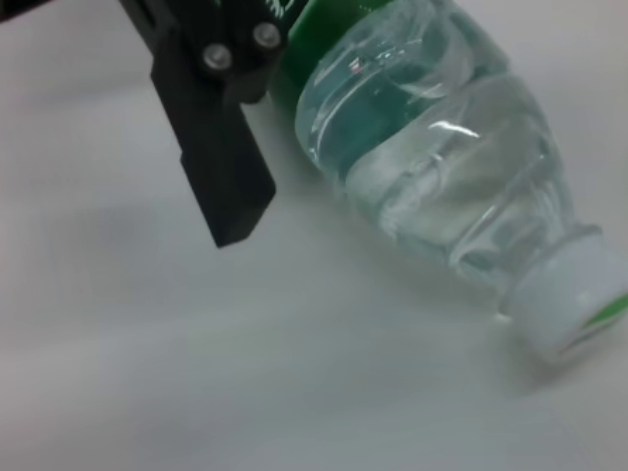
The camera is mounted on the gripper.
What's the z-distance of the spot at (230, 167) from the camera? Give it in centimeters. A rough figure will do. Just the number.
14

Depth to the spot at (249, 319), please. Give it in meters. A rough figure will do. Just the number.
0.25

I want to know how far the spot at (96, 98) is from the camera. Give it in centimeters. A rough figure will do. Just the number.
30

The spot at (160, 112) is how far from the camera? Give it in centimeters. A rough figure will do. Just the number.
29

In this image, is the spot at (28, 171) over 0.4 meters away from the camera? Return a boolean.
False

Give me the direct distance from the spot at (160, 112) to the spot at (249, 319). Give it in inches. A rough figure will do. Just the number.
3

